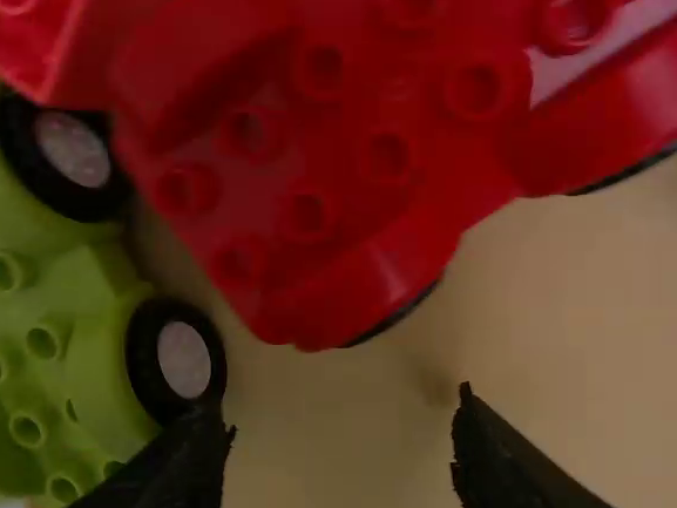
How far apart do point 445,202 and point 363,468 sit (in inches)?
3.04

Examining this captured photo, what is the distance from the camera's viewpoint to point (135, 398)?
0.294 feet

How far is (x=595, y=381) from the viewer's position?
9.8 centimetres

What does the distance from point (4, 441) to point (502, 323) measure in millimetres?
118

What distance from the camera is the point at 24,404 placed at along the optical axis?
0.342 ft

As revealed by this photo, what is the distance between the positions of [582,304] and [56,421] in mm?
120

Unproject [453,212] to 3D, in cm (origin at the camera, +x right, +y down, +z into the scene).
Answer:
(1.8, -0.6, 7.1)

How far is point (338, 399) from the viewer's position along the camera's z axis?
11.1 centimetres

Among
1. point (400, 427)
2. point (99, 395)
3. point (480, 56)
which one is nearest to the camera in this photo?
point (480, 56)

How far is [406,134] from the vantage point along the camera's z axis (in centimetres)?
6.9

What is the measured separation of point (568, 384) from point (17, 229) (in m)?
0.117

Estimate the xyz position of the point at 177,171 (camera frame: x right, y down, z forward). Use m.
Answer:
(-0.027, -0.014, 0.077)

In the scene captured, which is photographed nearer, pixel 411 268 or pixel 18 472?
pixel 411 268

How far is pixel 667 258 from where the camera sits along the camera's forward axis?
8.9cm

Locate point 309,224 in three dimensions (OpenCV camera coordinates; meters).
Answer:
(-0.005, -0.005, 0.075)

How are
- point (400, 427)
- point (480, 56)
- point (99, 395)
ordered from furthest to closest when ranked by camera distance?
point (400, 427)
point (99, 395)
point (480, 56)

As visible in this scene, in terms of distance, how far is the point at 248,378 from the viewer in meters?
0.114

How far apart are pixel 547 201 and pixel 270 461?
0.304ft

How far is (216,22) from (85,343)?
0.066 metres

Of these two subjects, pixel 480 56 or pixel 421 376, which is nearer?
pixel 480 56

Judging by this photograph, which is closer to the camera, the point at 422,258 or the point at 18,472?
the point at 422,258

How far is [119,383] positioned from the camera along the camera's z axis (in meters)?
0.088

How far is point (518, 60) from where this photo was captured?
6.4cm
